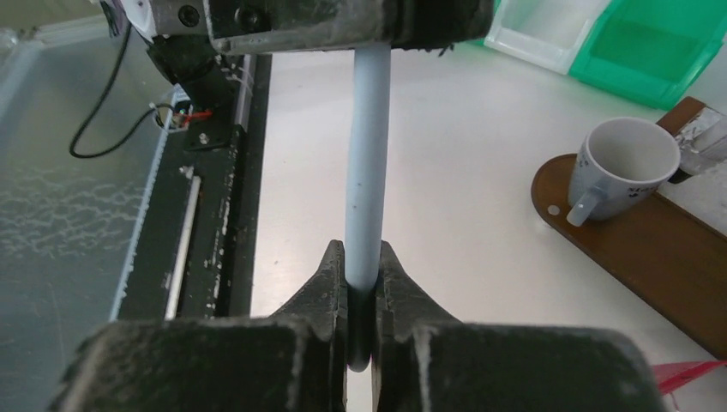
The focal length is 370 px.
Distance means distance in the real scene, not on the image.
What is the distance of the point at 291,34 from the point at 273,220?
391mm

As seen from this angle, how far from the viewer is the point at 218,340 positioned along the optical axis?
33mm

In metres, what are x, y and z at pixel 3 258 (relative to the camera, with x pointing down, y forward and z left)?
(0.070, 0.489, 0.484)

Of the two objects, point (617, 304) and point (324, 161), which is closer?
point (617, 304)

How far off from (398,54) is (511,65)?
0.552 ft

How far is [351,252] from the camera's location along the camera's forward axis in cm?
9.4

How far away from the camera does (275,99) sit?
57.0cm

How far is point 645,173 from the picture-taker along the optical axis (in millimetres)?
314

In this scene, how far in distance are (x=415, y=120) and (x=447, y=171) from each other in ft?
0.308

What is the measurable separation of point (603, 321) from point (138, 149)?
635 mm

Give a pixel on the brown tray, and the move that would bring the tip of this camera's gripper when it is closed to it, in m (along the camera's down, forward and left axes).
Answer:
[659,266], offset (0.039, 0.186, -0.271)

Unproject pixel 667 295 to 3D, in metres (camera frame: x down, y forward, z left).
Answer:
(0.079, 0.323, -0.266)

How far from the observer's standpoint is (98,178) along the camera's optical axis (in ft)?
1.766

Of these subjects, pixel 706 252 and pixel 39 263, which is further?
pixel 39 263

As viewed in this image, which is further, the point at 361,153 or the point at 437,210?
the point at 437,210

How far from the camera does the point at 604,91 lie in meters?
0.475

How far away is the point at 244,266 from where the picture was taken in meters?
0.440

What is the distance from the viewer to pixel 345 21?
2.85 inches
